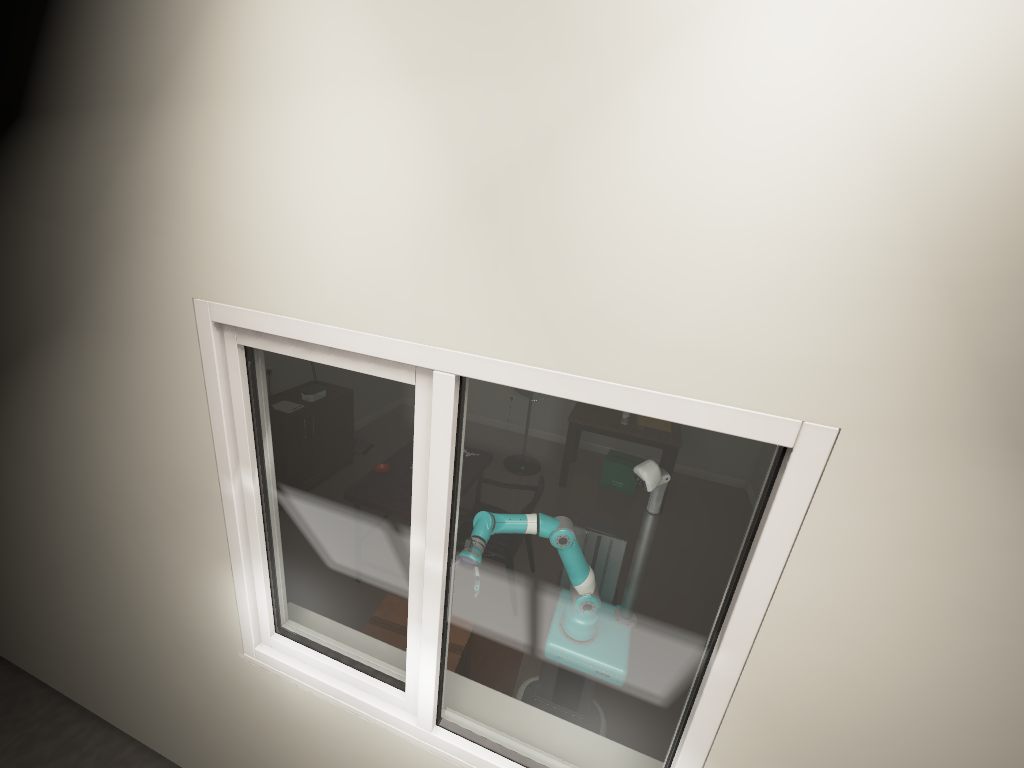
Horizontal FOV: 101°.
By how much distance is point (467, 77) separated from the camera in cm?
67.1

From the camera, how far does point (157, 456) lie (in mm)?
1236

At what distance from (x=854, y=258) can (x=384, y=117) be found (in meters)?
0.764

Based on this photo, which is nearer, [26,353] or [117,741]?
[26,353]

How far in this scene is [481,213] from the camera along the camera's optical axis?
0.726 metres

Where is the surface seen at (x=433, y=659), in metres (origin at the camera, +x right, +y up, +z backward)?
(-0.204, -0.715, -1.097)

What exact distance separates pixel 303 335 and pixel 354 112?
45.2 centimetres

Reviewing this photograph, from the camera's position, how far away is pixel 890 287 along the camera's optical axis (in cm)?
57.5

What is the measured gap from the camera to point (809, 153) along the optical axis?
56.2 cm

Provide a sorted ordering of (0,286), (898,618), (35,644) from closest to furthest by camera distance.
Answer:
(898,618), (0,286), (35,644)

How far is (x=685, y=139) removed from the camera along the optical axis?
602 mm

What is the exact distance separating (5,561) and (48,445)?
0.921m

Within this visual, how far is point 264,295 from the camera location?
36.71 inches

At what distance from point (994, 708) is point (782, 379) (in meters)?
0.649

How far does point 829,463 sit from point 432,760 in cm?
133.5

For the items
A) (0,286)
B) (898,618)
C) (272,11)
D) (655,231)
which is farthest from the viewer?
(0,286)

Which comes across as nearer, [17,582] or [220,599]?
[220,599]

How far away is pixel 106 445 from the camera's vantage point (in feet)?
4.284

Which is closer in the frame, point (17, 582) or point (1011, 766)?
point (1011, 766)

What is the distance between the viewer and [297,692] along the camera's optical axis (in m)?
1.357

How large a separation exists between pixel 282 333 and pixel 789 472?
1.031 m

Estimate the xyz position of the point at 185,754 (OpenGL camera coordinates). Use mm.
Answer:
(-1377, -1563, -1783)

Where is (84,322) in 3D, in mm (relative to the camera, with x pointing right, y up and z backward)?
(-1179, 170, -1166)
